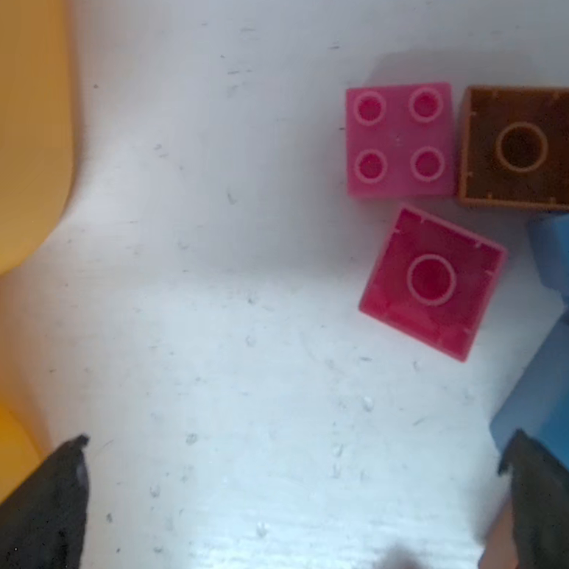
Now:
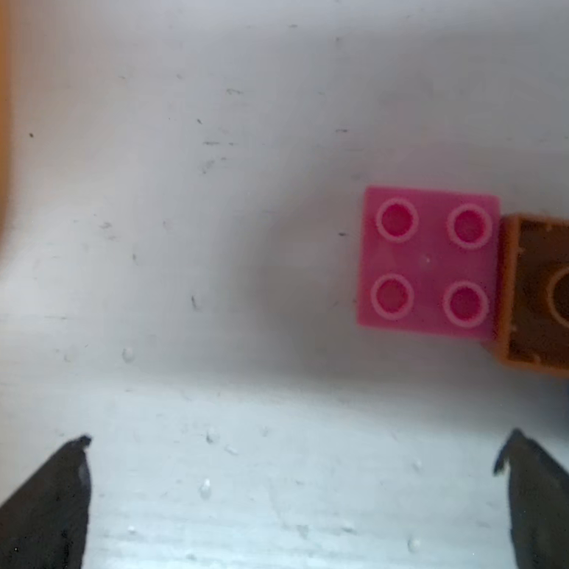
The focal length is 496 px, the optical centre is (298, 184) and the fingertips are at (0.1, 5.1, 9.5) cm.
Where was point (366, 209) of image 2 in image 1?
[347, 104]
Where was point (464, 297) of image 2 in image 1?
[426, 159]
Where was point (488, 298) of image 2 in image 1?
[445, 157]
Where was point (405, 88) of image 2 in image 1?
[383, 7]
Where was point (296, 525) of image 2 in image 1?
[324, 360]
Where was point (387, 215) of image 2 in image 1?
[362, 106]
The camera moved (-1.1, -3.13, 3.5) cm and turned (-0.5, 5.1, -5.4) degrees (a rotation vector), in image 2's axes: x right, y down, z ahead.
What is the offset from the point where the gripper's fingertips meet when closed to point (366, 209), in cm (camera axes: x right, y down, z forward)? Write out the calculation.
Same point in image 1: (347, 104)
Lens distortion: small, but non-square pixels can throw off triangulation
Estimated depth ≈ 11.9 cm
Right of the camera = (x - centre x) · depth / focal length = (366 - 298) · 11.9 / 496 = 1.6 cm
Down from the camera = (y - centre y) · depth / focal length = (209 - 184) · 11.9 / 496 = 0.6 cm
From the fingertips = (right, down, depth) - fingertips = (1.6, 0.6, 11.9) - (0.1, 5.1, 9.5) = (1.5, -4.5, 2.4) cm
Between the fingers? no
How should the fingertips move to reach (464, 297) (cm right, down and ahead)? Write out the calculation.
Same point in image 1: (426, 159)
Lens distortion: small
With the camera's turn undone = (426, 159) rotated by (0.5, -5.1, 5.4) degrees = (382, 165)
Disparity in y = 165 - 297 = -132 px
Pixels from centre = 165 - 184 = -19 px
Depth = (focal length · move down - pixels from centre · move ahead) / disparity = (496 · (-3.13) - (-19) · 3.5) / (-132) = (-1552.48 - (-66.5)) / (-132) = -1485.98 / (-132) = 11.3 cm
Right of the camera ≈ 3.7 cm
Down from the camera ≈ 2.4 cm
From the fingertips = (right, down, depth) - fingertips = (3.7, 2.4, 11.3) - (0.1, 5.1, 9.5) = (3.6, -2.7, 1.8) cm
Between the fingers? no
